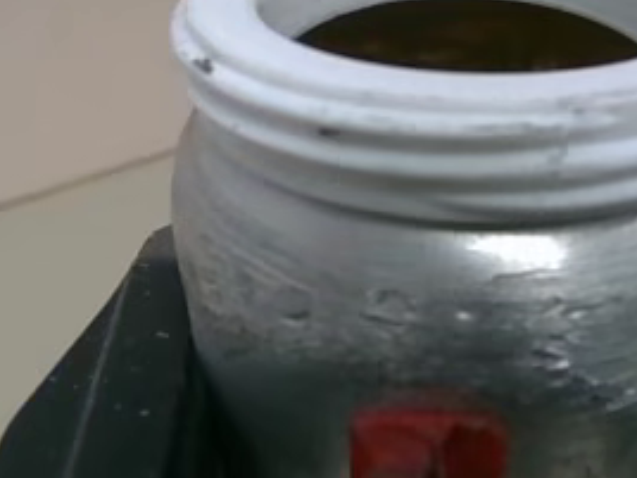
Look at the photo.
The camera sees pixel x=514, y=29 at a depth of seventy-three millimetres.
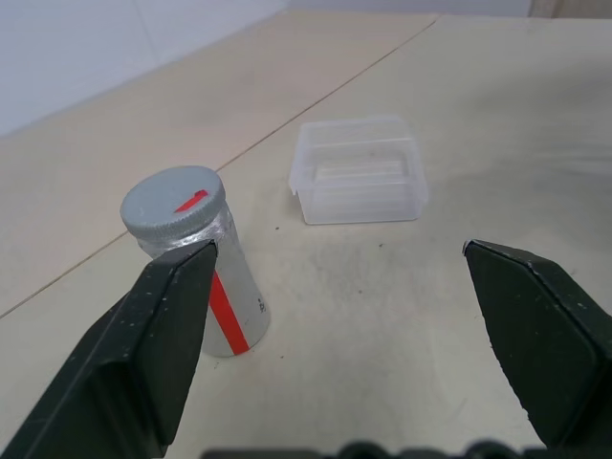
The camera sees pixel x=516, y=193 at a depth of two hundred eighty-four millimetres.
